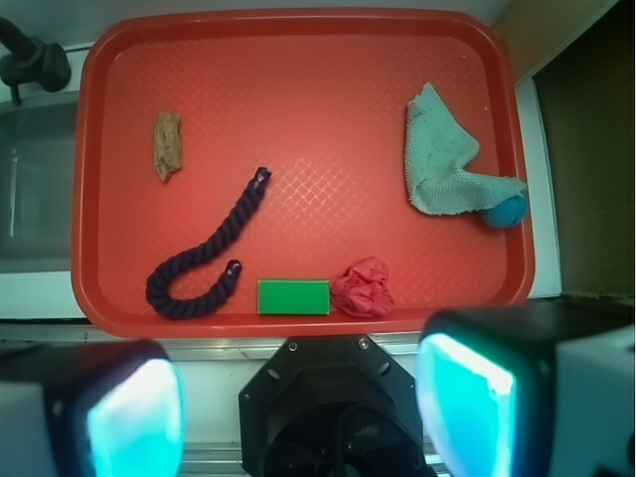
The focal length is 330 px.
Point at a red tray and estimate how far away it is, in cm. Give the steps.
Pixel: (299, 93)
Opposite edges: (75, 178), (523, 166)
Apparent span = √((523 - 75)² + (178 - 166)²) = 448 px
Actual span ≈ 40.2 cm
Distance from the camera = focal length × actual span / apparent span = 330 × 40.2 / 448 = 29.6 cm
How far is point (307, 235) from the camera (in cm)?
29.3
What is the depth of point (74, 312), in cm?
28.9
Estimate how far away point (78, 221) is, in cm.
27.1
